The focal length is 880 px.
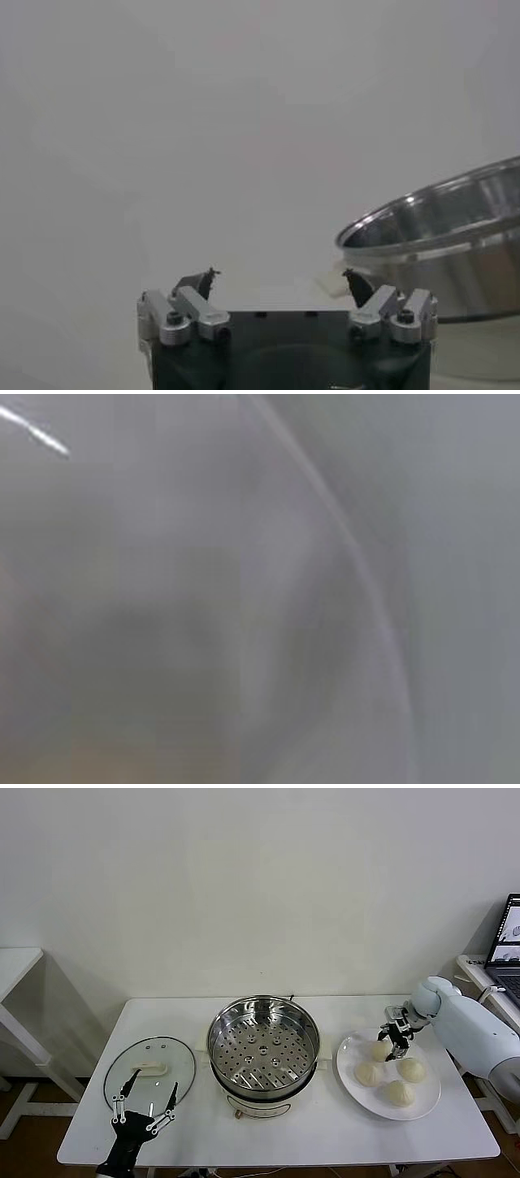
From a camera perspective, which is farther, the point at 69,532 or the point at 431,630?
the point at 431,630

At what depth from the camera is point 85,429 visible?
0.813 feet

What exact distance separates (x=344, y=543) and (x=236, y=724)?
0.201ft

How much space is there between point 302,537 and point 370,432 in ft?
0.162

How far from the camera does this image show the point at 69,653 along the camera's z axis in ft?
0.791

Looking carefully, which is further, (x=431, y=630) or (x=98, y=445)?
(x=431, y=630)

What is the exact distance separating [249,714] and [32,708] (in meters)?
0.064

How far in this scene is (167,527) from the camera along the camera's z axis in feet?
0.835

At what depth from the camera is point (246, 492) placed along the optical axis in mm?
260

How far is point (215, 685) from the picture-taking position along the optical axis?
25.8 cm

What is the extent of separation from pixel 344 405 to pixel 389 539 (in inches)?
1.73

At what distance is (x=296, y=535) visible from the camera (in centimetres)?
26.3

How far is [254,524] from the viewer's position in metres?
0.261

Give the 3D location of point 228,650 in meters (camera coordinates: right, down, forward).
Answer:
(-0.010, 0.018, 0.259)

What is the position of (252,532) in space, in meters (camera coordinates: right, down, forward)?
(-0.003, -0.016, 0.261)

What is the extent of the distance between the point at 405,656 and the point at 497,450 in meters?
0.073

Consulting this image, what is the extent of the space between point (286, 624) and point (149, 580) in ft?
0.139

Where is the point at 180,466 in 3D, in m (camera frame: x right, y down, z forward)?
(-0.023, -0.034, 0.255)

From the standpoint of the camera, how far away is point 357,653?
267mm

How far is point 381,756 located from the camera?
0.884ft

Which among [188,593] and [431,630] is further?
[431,630]
